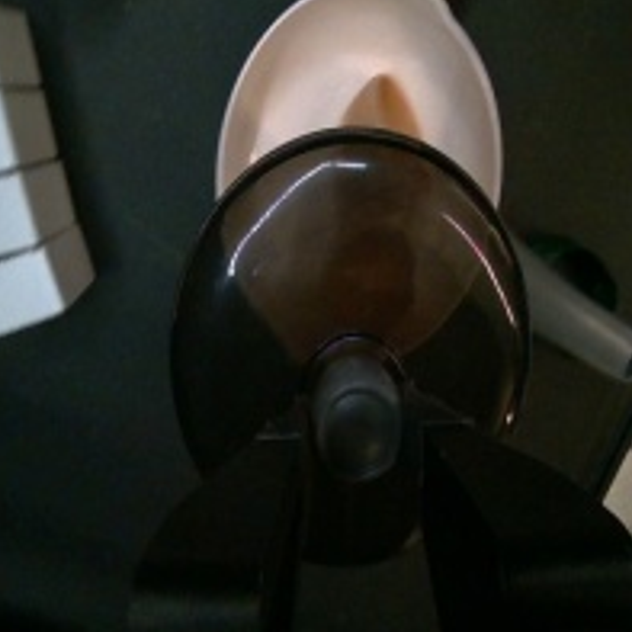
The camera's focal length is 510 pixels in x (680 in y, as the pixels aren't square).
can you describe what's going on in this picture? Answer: a black gripper is at the knob of a round, see-through dark lid, which partly covers a pale pink bowl-like container on a dark surface. there are white blocky shapes on the left and a greyish handle-like piece on the right. the scene is fairly dim and a bit blurry.
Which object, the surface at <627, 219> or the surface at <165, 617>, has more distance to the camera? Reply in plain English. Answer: Comparing how far the surface at <627, 219> and the surface at <165, 617> are from the camera, the farther is the surface at <627, 219>.
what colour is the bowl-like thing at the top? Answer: pale pink
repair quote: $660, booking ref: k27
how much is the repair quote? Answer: the repair quote is $660.
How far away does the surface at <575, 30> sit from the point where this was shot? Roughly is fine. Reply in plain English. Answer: The estimated depth of the surface at <575, 30> from the camera is 225 millimetres.
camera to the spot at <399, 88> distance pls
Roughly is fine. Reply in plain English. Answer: In this image, the depth of the spot at <399, 88> is roughly 226 millimetres.
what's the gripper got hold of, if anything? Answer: the knob of a dark see-through round lid
